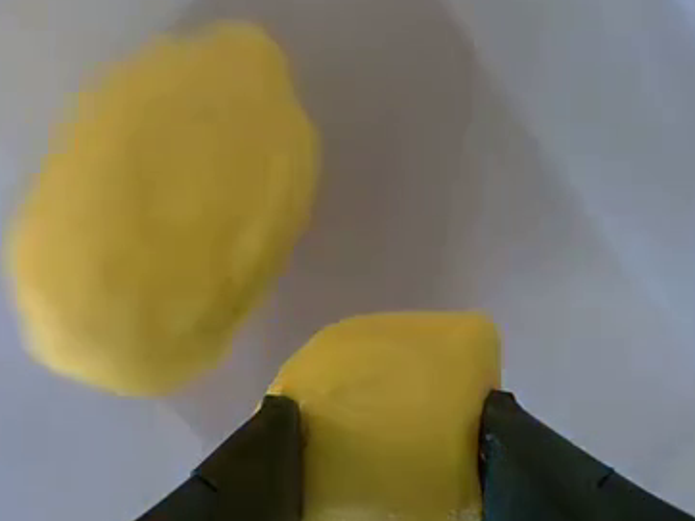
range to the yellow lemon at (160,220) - 9.6 cm
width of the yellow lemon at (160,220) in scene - 4.2 cm
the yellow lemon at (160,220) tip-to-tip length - 6.8 cm
